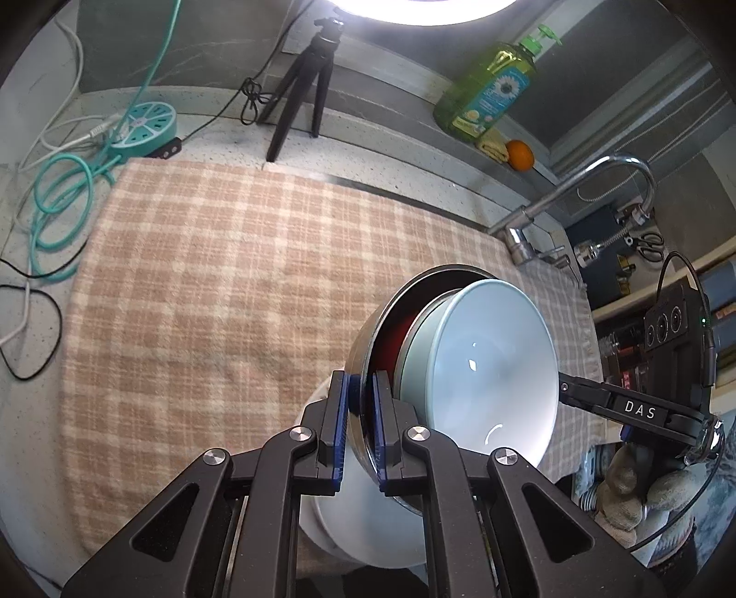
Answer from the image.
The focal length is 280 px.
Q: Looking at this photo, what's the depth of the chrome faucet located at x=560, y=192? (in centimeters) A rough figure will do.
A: That's 33 cm.
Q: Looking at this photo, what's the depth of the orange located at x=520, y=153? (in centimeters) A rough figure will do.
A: That's 46 cm.
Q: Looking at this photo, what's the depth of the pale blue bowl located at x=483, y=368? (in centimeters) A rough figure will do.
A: That's 14 cm.
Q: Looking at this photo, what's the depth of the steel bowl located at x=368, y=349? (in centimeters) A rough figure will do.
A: That's 12 cm.
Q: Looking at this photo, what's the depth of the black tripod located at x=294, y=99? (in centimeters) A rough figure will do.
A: That's 27 cm.
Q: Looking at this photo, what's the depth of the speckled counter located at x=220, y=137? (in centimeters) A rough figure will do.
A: That's 32 cm.
